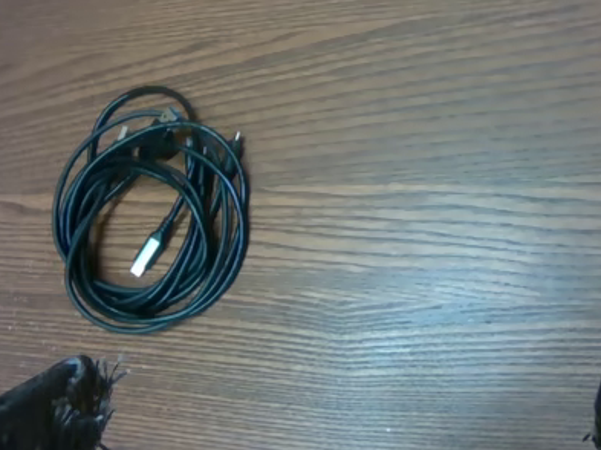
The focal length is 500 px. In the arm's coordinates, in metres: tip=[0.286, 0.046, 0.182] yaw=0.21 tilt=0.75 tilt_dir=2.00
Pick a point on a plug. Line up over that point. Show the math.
Plug: pixel (152, 254)
Where the gripper would land: (427, 365)
Offset right in the picture ≈ -0.180 m
Offset up in the picture ≈ 0.068 m
Picture right, in the arm's axes = (cos(yaw), sin(yaw)) = (cos(0.21), sin(0.21)) = (0.978, 0.208)
Picture up, in the arm's axes = (-sin(yaw), cos(yaw)) = (-0.208, 0.978)
Move = offset right × picture right + offset up × picture up = -0.180 × (0.978, 0.208) + 0.068 × (-0.208, 0.978) = (-0.190, 0.029) m
New position = tip + move = (0.286, 0.046) + (-0.190, 0.029) = (0.096, 0.075) m
Length of the move = √((-0.190)² + 0.029²) = 0.192 m
Lined up before the move (within 0.02 m)? 0.192 ≥ 0.02, so no
